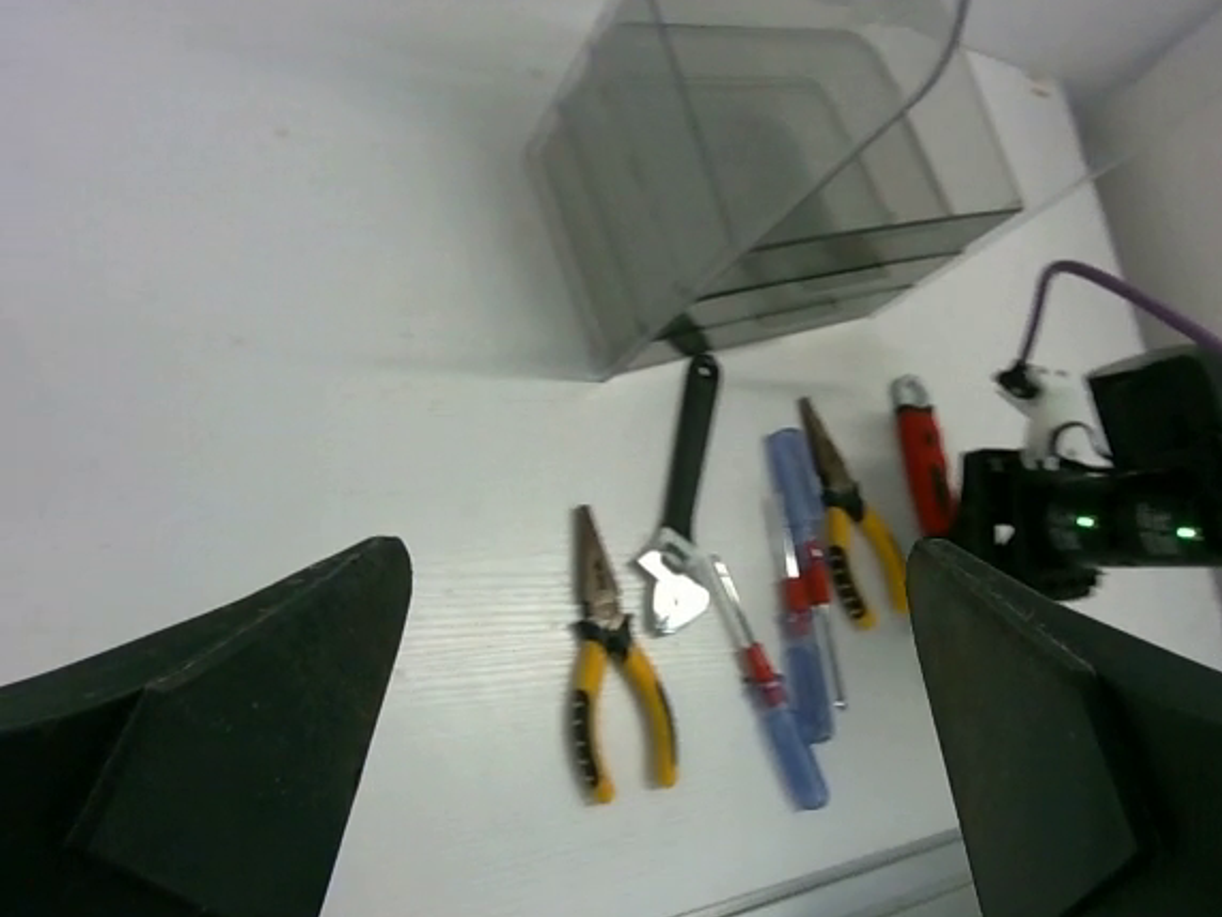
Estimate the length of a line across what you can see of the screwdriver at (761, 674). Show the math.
Physical size ≈ 16.2 cm
Endpoints: (714, 555), (816, 809)
Size in pixels = √((816 - 714)² + (809 - 555)²) = 274 px
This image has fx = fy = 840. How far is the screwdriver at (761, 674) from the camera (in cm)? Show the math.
Depth = focal length × physical size / size in pixels = 840 × 16.2 / 274 = 49.7 cm
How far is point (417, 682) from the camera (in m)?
0.419
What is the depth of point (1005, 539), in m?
0.540
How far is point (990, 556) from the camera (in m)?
0.523
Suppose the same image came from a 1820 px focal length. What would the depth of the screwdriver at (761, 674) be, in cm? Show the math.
Depth = focal length × physical size / size in pixels = 1820 × 16.2 / 274 = 107.6 cm
